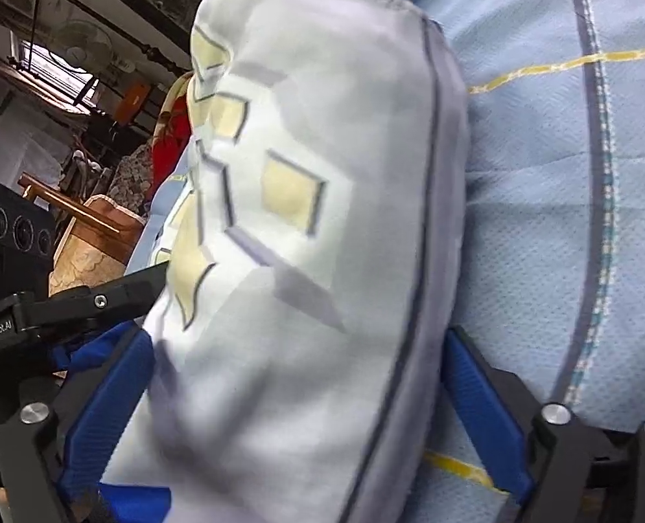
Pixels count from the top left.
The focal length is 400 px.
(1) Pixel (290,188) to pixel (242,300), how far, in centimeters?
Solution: 3.1 centimeters
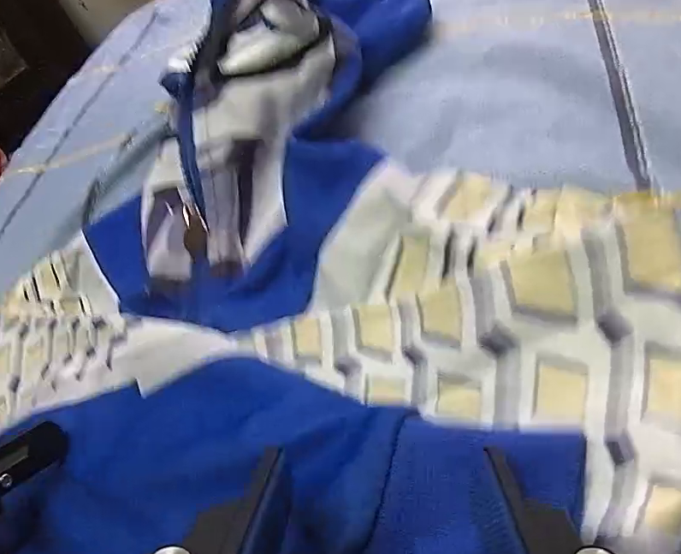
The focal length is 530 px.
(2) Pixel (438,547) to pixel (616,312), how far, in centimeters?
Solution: 7.8 centimeters
